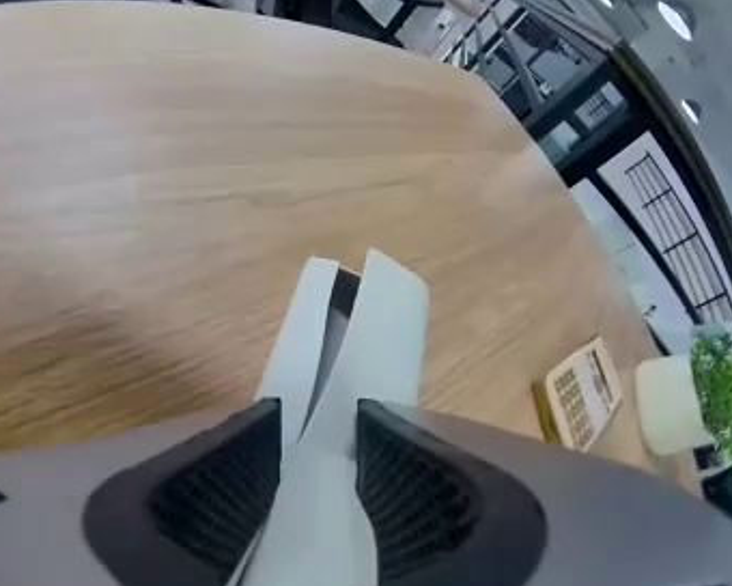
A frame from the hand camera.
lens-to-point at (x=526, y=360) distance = 25.1 centimeters
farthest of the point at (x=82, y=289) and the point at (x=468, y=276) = the point at (x=468, y=276)
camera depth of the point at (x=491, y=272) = 27.3 centimeters
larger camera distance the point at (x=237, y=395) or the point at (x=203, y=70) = the point at (x=203, y=70)
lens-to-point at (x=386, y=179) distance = 24.5 centimeters
